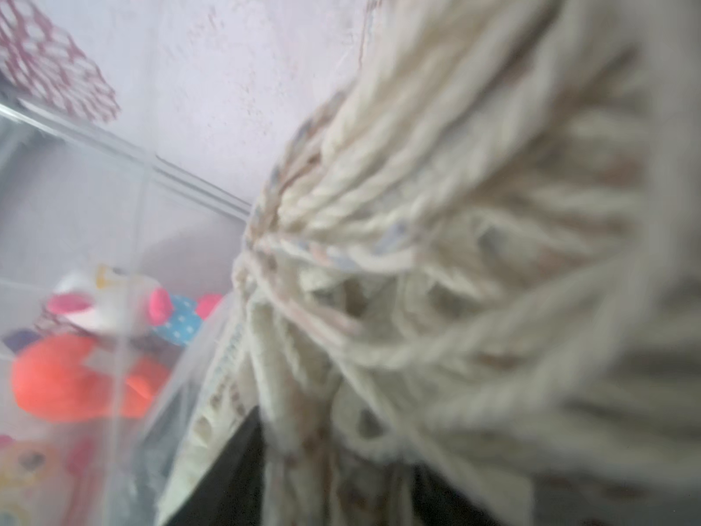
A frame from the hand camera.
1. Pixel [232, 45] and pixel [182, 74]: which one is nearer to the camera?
Should be pixel [232, 45].
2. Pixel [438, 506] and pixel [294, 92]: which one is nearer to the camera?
Should be pixel [438, 506].
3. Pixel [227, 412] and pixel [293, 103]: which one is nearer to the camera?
Should be pixel [227, 412].
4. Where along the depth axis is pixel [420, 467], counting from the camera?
Roughly 6.9 centimeters.
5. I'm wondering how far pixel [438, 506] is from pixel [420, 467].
Approximately 0.8 centimeters.
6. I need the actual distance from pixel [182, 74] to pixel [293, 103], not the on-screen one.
I'd say 12.8 centimeters.
